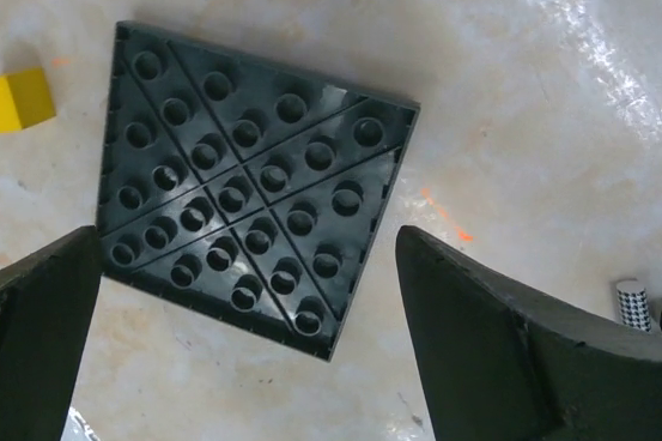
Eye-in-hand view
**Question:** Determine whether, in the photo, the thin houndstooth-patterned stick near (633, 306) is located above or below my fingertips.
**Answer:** below

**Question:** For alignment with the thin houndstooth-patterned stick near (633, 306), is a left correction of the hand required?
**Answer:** no

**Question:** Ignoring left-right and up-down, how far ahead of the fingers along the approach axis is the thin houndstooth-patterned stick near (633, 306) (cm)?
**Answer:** 0.6

